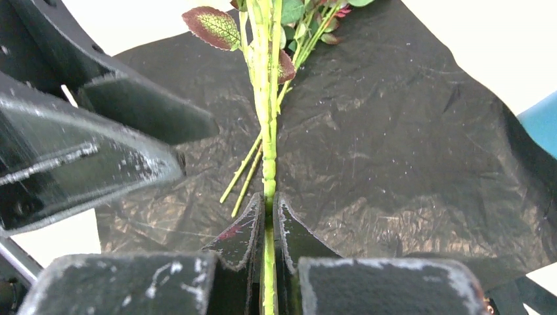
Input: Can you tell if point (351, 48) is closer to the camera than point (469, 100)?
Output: no
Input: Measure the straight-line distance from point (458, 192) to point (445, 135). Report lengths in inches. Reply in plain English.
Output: Point (445, 135) lies at a distance from point (458, 192) of about 2.9 inches.
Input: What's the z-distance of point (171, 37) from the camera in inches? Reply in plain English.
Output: The range from the camera to point (171, 37) is 19.5 inches.
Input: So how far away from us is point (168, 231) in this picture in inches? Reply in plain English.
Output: From the viewpoint of this photo, point (168, 231) is 15.5 inches away.
